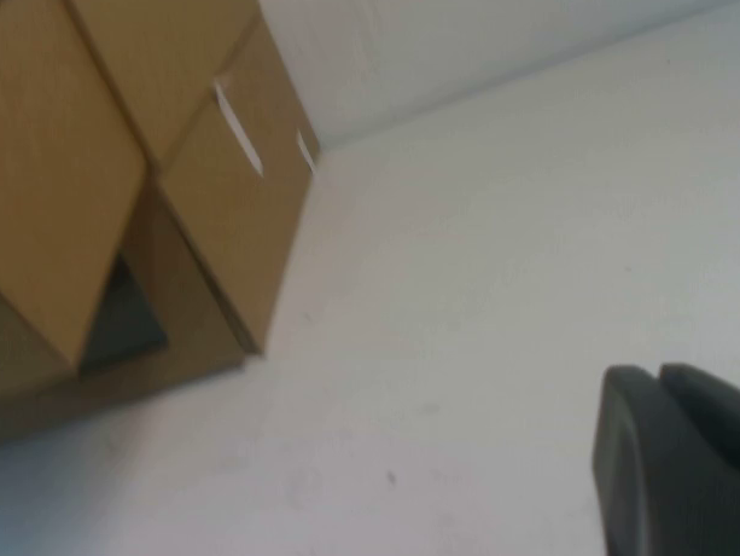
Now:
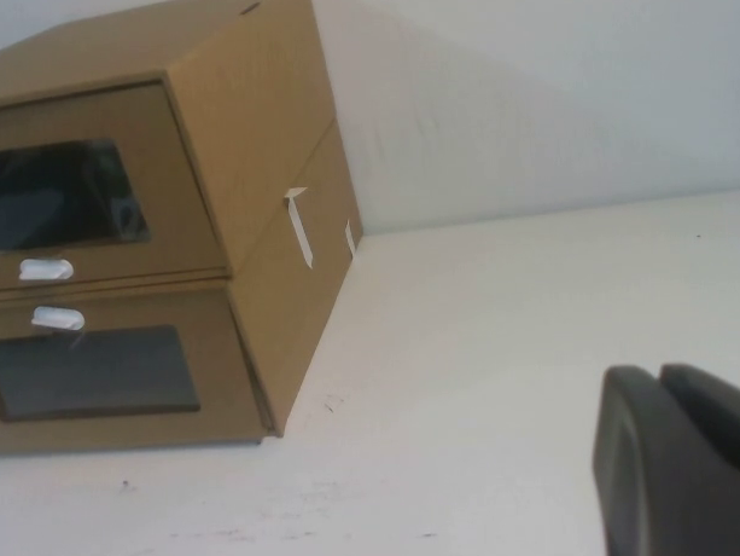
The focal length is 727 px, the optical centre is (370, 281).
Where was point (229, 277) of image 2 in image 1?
[156, 170]
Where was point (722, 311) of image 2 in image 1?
[704, 122]
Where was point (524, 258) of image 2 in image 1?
[490, 131]
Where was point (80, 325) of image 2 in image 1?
hidden
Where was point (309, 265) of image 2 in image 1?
[259, 173]
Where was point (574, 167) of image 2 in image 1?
[524, 28]
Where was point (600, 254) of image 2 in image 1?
[568, 107]
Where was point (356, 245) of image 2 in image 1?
[315, 161]
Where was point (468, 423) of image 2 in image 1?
[453, 289]
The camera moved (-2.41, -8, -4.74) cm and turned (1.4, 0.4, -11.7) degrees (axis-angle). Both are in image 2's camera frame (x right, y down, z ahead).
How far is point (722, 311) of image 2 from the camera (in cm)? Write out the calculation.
Same point in image 1: (704, 122)
Lens distortion: small
Without the rotation = (704, 122) rotated by (-1.4, -0.4, 11.7) degrees = (720, 211)
Shift in y = 211 - 311 = -100 px
Pixels from centre = 211 - 281 = -70 px
Depth = (focal length × move down - pixels from centre × move ahead) / shift = (727 × (-8) - (-70) × (-4.74)) / (-100) = (-5816 - 331.8) / (-100) = -6147.8 / (-100) = 61.5 cm
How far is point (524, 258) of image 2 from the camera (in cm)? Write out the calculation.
Same point in image 1: (490, 131)
Lens distortion: small
Without the rotation = (490, 131) rotated by (-1.4, -0.4, 11.7) degrees = (510, 176)
Shift in y = 176 - 258 = -82 px
Pixels from centre = 176 - 281 = -105 px
Depth = (focal length × move down - pixels from centre × move ahead) / shift = (727 × (-8) - (-105) × (-4.74)) / (-82) = (-5816 - 497.7) / (-82) = -6313.7 / (-82) = 77.0 cm
